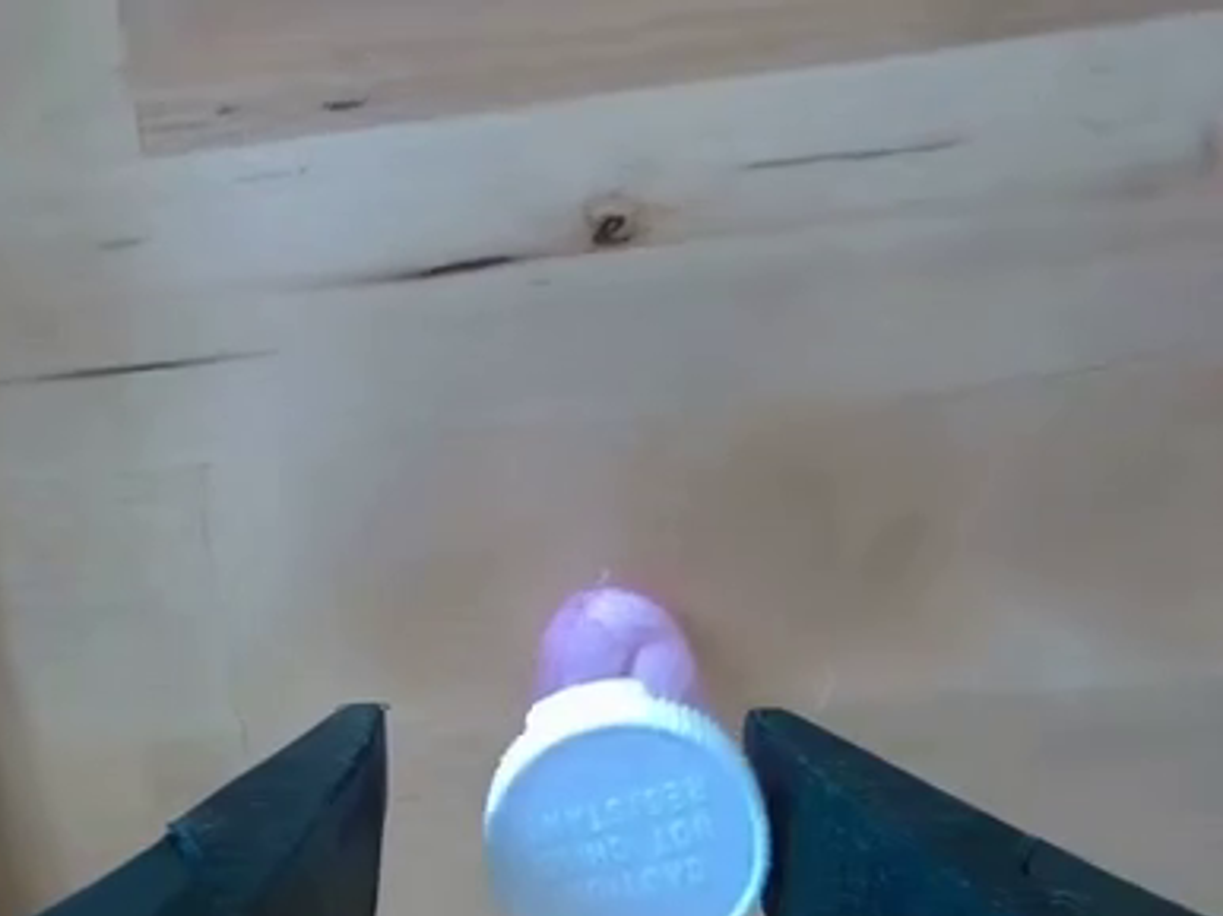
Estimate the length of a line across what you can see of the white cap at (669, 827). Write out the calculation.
True size ≈ 2.7 cm
Edges: (486, 827), (768, 827)
Size in pixels = 768 − 486 = 282 px
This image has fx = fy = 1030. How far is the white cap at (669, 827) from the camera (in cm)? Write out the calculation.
Depth = focal length × true size ÷ size in pixels = 1030 × 2.7 ÷ 282 = 9.9 cm
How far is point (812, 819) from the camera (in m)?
0.089
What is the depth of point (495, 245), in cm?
14.8
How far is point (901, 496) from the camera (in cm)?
14.7
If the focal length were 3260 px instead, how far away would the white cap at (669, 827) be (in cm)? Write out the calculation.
Depth = focal length × true size ÷ size in pixels = 3260 × 2.7 ÷ 282 = 31.2 cm
